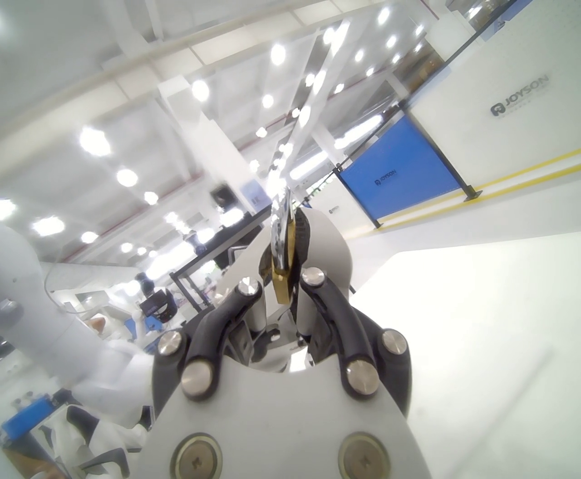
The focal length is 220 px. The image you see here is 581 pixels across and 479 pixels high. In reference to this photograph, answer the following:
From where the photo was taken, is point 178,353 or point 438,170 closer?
point 178,353

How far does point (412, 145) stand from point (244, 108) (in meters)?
2.793

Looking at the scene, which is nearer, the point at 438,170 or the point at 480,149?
the point at 480,149

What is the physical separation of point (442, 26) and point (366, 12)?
176.9 cm

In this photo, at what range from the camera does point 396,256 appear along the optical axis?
70.0 cm

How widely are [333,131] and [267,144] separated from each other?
6.400 feet

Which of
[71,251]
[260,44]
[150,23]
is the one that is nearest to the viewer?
[150,23]

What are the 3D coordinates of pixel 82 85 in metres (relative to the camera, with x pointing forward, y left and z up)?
(1.928, 1.951, 1.384)

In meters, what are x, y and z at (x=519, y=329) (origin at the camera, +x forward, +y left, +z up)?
(0.263, -0.311, -0.134)

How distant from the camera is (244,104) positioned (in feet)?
11.940

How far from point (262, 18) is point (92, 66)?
6.570ft

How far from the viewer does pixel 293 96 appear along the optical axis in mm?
4238

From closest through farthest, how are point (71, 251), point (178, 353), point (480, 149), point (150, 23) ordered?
point (178, 353) < point (480, 149) < point (150, 23) < point (71, 251)

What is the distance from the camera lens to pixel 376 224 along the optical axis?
11.710 feet

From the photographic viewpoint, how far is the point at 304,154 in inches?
229.38

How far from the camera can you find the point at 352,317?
0.077 meters

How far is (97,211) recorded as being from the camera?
142.16 inches

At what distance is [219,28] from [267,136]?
103.94 inches

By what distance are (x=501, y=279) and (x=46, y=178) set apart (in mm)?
4045

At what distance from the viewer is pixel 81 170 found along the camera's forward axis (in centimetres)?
274.8

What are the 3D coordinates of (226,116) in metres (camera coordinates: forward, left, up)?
(3.628, 1.003, 1.907)

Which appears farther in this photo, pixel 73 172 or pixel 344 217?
pixel 344 217

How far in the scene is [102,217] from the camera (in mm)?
3840
